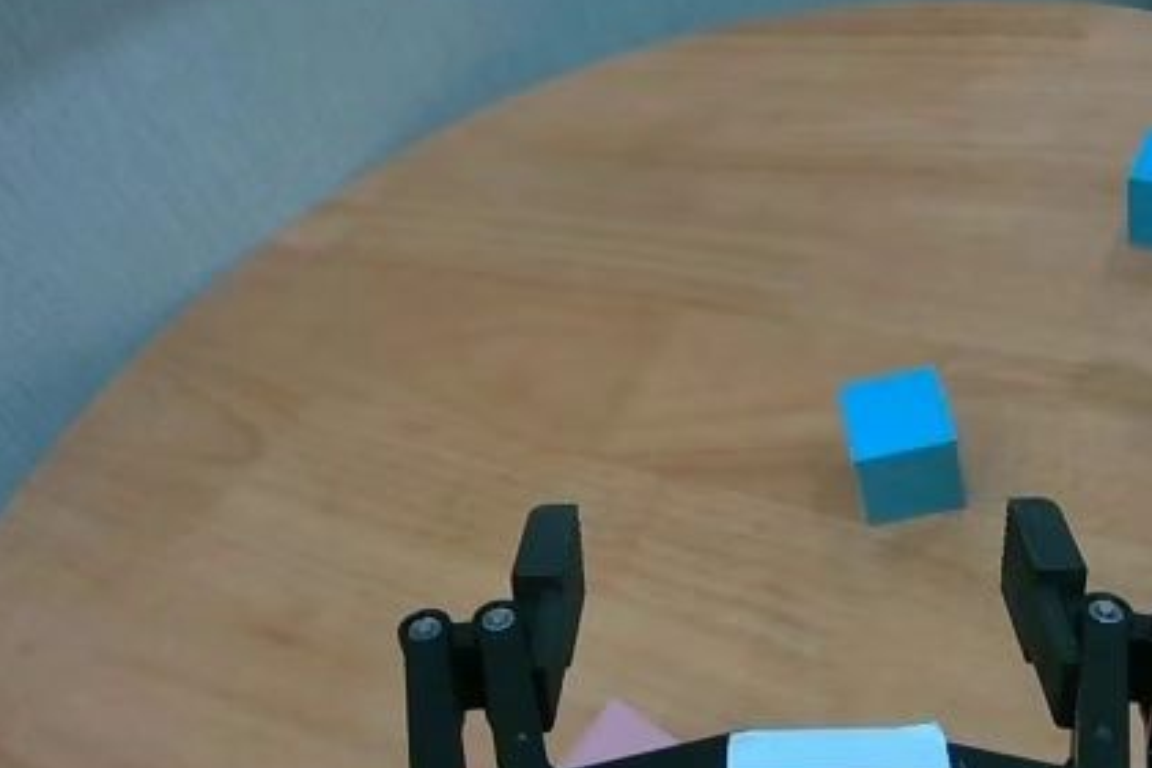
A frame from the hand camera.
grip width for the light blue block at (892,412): 3 cm
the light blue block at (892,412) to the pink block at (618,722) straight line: 11 cm
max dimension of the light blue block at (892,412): 4 cm
